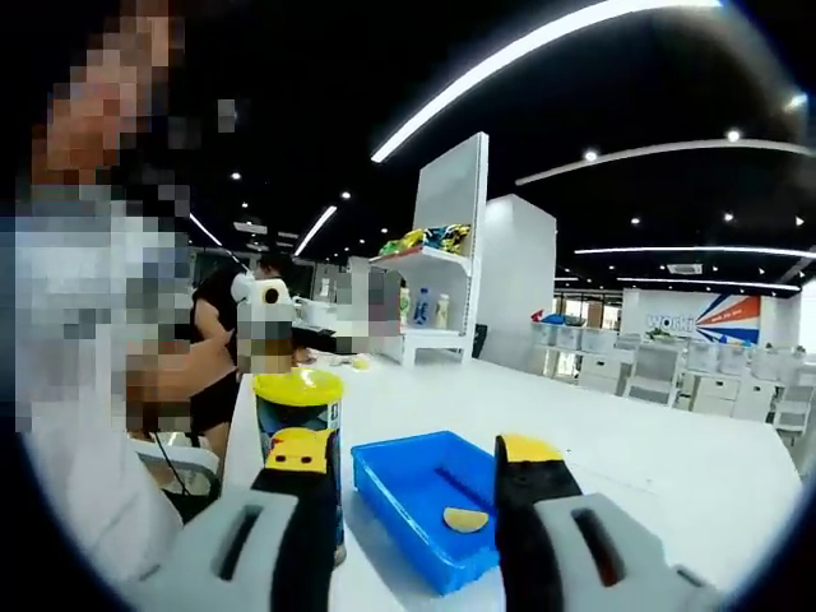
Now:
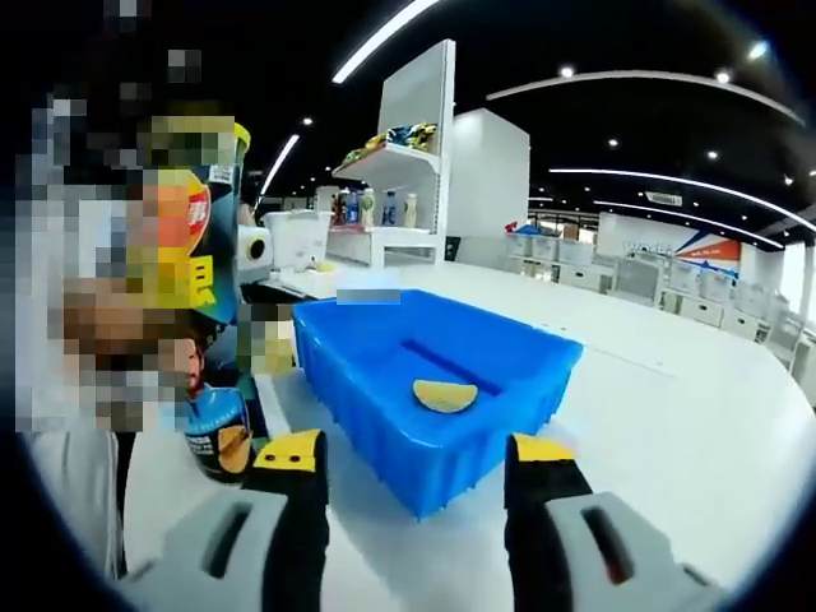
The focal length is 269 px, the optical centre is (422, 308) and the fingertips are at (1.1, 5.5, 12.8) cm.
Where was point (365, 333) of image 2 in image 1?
[406, 463]
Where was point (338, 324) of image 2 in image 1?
[386, 459]
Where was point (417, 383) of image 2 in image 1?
[446, 510]
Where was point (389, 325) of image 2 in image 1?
[425, 457]
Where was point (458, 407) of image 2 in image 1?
[474, 528]
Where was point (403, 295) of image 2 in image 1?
[436, 438]
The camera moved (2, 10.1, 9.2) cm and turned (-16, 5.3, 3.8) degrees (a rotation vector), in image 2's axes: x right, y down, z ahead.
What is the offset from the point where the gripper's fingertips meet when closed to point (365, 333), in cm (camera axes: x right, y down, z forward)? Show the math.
In image 1: (406, 463)
Lens distortion: too large to triangulate
Depth by eye ~ 30.8 cm
Right of the camera ~ -6.6 cm
Down from the camera ~ 3.0 cm
Offset = (right, down, depth) - fingertips = (-6.6, 3.0, 30.8) - (1.1, 5.5, 12.8) = (-7.7, -2.5, 18.0) cm
Would closing now pinch that exact spot? no
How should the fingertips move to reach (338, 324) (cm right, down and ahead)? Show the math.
In image 1: (386, 459)
Lens distortion: too large to triangulate
Depth by eye ~ 28.2 cm
Right of the camera ~ -9.1 cm
Down from the camera ~ 1.8 cm
Offset = (right, down, depth) - fingertips = (-9.1, 1.8, 28.2) - (1.1, 5.5, 12.8) = (-10.2, -3.7, 15.4) cm
Would closing now pinch that exact spot? no
